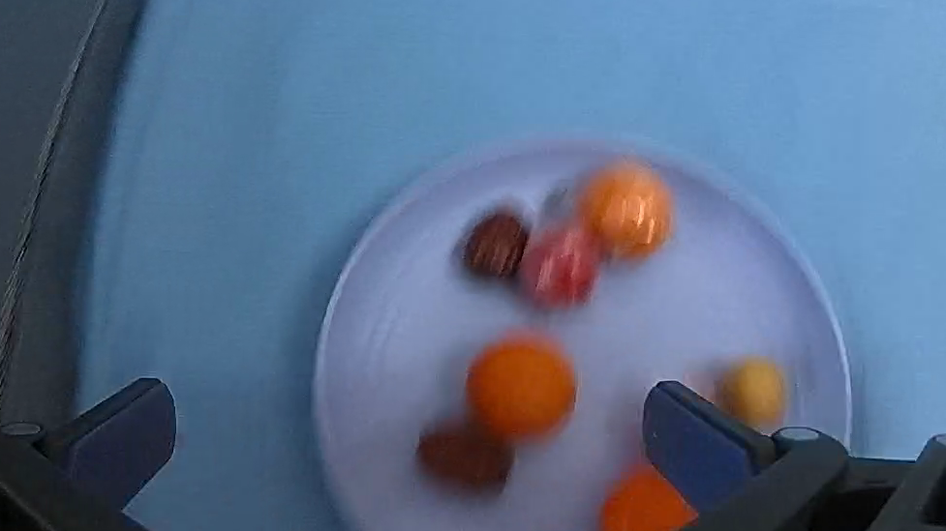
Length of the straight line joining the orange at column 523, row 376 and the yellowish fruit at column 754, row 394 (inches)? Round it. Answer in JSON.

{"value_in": 4}

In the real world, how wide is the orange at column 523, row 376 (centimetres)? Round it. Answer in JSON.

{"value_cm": 4}

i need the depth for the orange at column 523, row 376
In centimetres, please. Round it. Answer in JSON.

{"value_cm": 23}

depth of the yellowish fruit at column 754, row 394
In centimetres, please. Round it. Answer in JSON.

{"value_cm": 24}

